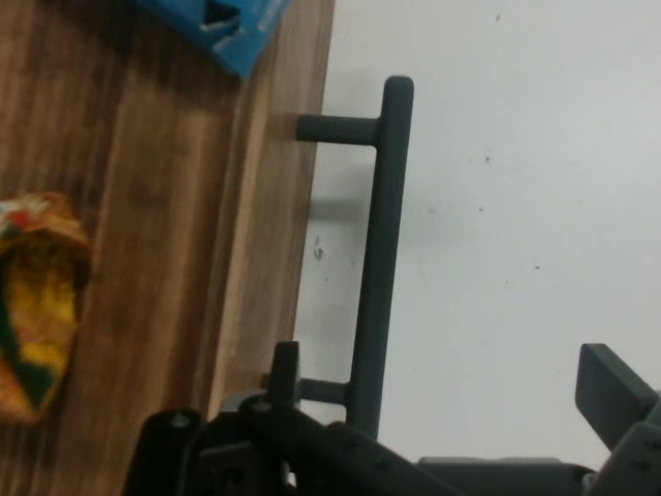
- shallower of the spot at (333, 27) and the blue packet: the blue packet
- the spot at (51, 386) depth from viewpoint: 16.6 cm
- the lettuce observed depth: not visible
